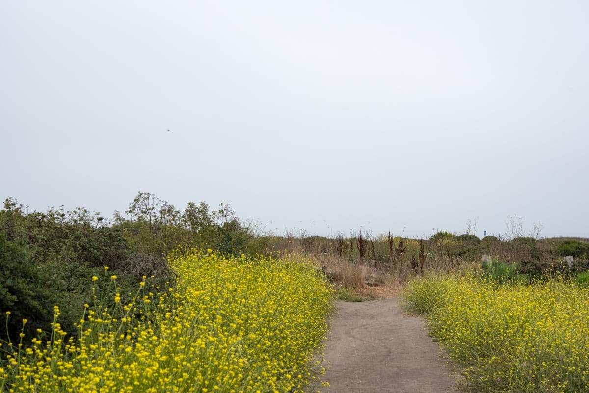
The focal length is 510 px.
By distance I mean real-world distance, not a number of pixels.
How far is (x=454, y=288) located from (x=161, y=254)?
7.73 meters

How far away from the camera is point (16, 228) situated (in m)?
7.42

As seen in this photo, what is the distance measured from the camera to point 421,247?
57.5 ft

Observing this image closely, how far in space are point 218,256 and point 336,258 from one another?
5709mm

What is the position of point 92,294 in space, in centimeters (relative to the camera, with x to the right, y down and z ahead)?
(-242, 117, 607)

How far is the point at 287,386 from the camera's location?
4.55m

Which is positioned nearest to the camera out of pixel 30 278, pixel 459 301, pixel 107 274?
pixel 30 278

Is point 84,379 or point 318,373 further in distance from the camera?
point 318,373

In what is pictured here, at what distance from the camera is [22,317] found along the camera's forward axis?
15.5ft

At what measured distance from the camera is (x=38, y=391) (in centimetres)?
339

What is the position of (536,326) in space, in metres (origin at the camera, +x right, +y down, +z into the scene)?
(3.05, 1.64, 6.37)

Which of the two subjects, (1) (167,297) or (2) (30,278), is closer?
(2) (30,278)

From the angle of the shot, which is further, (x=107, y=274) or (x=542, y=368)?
(x=107, y=274)

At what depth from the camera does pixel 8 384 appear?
3695 mm

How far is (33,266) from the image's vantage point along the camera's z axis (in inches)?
200

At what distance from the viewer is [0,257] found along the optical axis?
481 cm

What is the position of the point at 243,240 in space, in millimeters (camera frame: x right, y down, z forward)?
(-1563, 1344, 15586)

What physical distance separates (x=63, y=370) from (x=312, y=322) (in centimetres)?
506

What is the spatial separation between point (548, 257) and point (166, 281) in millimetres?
15375

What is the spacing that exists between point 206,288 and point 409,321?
5.67m

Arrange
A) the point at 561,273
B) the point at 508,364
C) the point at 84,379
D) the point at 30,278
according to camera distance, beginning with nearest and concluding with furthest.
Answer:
the point at 84,379 → the point at 30,278 → the point at 508,364 → the point at 561,273

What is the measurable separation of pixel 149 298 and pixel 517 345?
190 inches

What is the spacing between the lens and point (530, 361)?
19.0 feet
